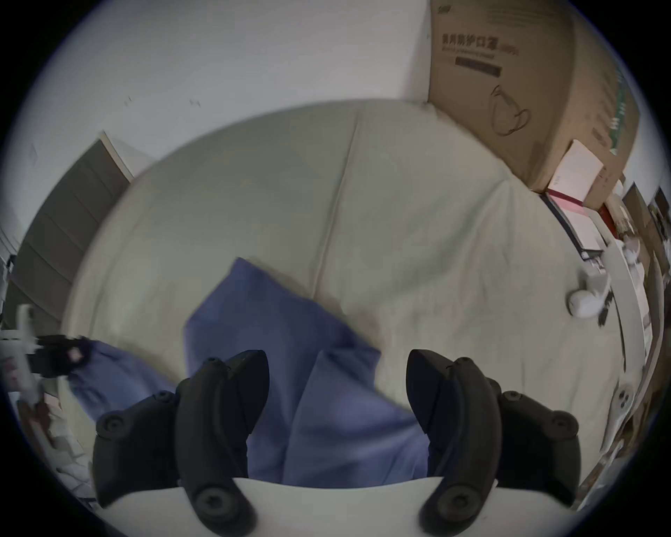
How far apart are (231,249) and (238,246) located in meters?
0.010

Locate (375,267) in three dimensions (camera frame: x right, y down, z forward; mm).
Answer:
(40, -1, 195)

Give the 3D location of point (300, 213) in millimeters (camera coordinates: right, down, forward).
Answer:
(-45, -72, 249)

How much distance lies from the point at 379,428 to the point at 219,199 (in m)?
0.393

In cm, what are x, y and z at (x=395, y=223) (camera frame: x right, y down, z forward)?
(7.0, -5.3, 22.2)

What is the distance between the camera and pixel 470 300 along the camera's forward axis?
164mm

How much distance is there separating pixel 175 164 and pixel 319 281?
815 millimetres

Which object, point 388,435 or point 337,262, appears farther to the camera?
point 337,262

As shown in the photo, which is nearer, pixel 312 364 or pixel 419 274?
pixel 312 364

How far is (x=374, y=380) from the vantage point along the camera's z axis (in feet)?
0.466

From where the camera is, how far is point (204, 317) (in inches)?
7.10

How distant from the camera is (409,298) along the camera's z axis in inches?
6.86

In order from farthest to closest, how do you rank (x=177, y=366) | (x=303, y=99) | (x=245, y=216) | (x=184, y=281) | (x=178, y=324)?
1. (x=303, y=99)
2. (x=245, y=216)
3. (x=184, y=281)
4. (x=178, y=324)
5. (x=177, y=366)

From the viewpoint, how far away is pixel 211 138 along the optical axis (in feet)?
1.928

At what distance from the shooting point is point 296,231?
234mm

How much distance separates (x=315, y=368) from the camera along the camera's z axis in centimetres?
15.2

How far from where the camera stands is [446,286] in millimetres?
174

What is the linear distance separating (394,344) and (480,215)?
8.12 inches

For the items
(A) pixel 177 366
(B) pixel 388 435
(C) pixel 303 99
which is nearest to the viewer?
(B) pixel 388 435

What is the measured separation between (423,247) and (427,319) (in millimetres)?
79

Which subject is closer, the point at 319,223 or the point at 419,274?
the point at 419,274

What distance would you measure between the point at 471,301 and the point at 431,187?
17.3cm

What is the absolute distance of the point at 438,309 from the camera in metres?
0.165
